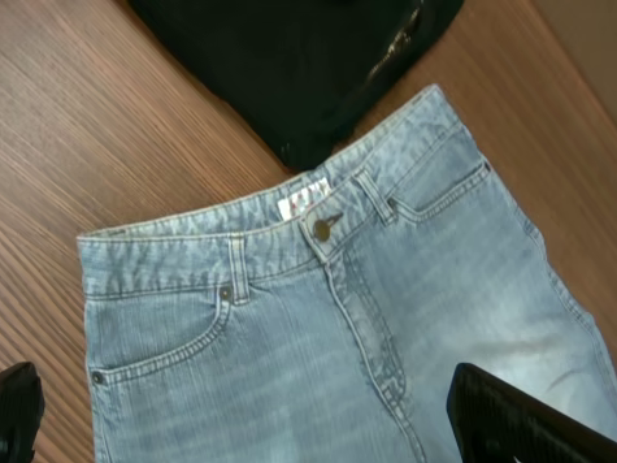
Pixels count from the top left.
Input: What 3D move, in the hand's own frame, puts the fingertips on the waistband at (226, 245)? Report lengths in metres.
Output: left: 0.016, then down: 0.075, then forward: 0.213
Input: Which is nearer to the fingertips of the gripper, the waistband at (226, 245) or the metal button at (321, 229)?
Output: waistband
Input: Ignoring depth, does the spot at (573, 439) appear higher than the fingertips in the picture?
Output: no
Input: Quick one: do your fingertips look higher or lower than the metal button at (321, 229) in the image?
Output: lower
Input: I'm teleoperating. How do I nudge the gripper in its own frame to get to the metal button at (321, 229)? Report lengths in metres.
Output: right: 0.060, then down: 0.076, then forward: 0.243
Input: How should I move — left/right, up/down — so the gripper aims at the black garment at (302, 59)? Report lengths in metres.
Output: right: 0.039, then up: 0.052
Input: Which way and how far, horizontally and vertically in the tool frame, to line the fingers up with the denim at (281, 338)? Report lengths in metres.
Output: right: 0.026, then down: 0.150
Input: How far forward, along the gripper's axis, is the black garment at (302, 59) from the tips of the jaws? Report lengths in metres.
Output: 0.263
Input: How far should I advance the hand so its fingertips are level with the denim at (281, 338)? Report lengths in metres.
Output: 0.195
